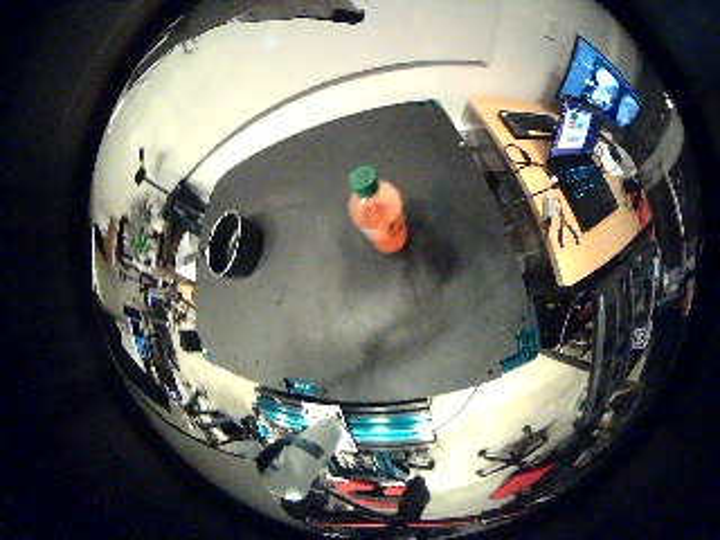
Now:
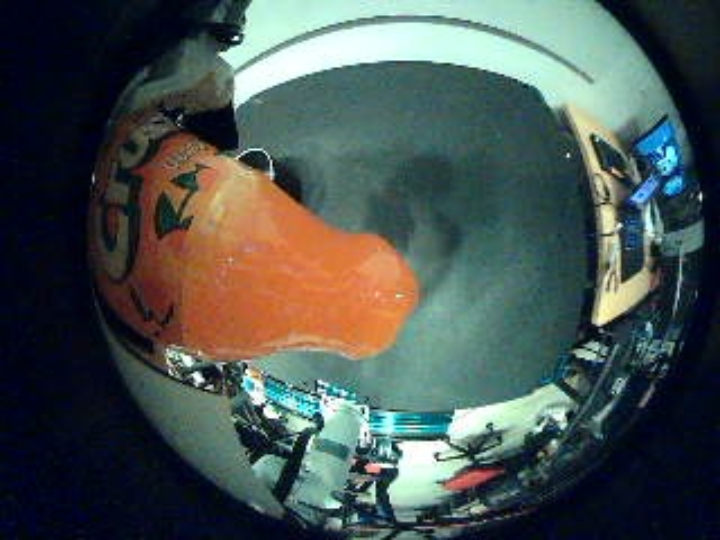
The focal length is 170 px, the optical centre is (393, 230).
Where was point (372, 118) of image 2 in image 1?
[303, 173]
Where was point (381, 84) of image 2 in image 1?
[310, 145]
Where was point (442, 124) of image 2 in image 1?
[347, 165]
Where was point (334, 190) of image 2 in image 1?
[282, 229]
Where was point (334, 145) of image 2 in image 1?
[281, 198]
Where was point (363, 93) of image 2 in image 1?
[298, 155]
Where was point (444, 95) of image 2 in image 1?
[351, 141]
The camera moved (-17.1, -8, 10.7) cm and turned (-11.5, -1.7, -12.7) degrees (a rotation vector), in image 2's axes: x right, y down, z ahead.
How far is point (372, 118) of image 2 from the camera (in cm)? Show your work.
Match in image 1: (303, 173)
Lens distortion: too large to triangulate
Depth by eye ~ 35.0 cm
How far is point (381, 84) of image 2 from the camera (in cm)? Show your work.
Match in image 1: (310, 145)
Lens distortion: too large to triangulate
Depth by eye ~ 37.3 cm
